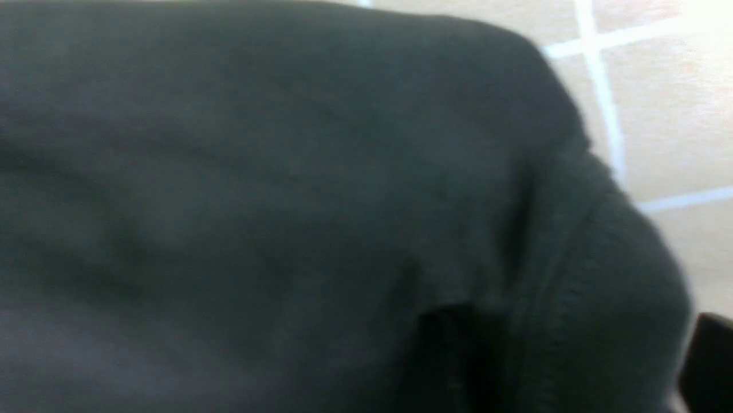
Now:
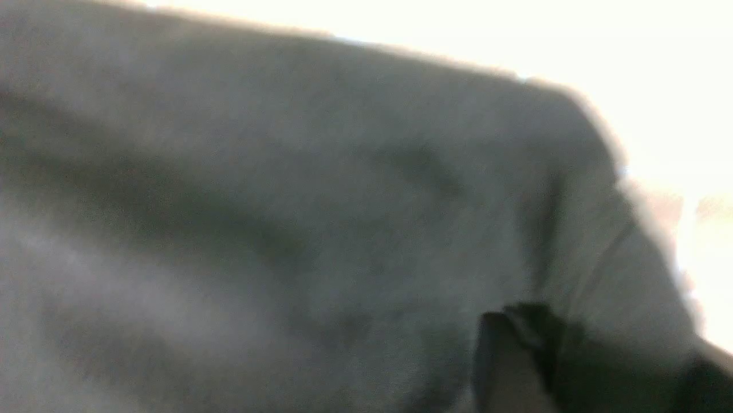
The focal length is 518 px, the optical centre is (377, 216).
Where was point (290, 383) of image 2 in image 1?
out of view
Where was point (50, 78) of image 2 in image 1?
out of view
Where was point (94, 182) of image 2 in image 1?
out of view
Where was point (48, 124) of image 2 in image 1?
out of view
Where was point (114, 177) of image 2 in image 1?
out of view
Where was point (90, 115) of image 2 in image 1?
out of view
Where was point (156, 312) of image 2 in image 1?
out of view
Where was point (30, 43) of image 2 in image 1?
out of view
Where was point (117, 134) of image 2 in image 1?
out of view
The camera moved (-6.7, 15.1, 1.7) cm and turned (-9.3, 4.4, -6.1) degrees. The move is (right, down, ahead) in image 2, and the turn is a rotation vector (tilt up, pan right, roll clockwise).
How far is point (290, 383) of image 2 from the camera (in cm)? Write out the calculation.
In image 1: out of view, so can't triangulate
Depth: about 14.5 cm
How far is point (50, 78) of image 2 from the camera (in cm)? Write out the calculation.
In image 1: out of view, so can't triangulate
Depth: about 14.8 cm
